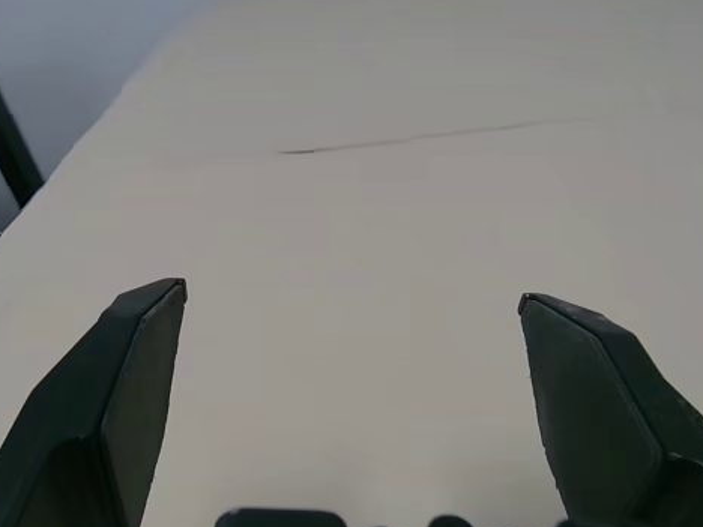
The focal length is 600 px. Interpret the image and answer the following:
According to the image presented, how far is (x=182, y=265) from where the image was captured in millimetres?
321

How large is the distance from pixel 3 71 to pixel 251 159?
1299 millimetres

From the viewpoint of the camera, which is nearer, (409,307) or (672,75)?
(409,307)

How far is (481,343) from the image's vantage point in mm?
237

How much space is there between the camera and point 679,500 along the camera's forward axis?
0.259 feet

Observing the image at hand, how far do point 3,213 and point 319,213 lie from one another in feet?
5.726

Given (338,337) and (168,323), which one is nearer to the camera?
(168,323)

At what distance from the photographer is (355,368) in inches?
9.30

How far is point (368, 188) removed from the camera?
35.2cm

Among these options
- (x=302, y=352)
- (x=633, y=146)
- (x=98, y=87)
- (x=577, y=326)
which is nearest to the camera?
(x=577, y=326)

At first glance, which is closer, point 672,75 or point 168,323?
point 168,323

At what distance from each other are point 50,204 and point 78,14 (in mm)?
1066

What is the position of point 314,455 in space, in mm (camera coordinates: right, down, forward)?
(-13, 67, 206)

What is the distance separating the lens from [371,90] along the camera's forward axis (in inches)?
18.71

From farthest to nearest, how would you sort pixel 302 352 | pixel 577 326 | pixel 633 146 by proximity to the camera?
pixel 633 146 → pixel 302 352 → pixel 577 326

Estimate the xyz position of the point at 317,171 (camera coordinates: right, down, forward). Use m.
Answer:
(-0.022, -0.059, 0.382)

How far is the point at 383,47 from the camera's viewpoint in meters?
0.556

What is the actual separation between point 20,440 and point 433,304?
20.4 cm

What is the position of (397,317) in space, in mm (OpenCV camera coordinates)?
(19, 23, 257)

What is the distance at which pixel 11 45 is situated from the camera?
1343 mm

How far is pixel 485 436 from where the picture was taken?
20.2 cm

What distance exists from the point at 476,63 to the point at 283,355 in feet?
1.078

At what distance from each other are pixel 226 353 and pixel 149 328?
0.535 feet
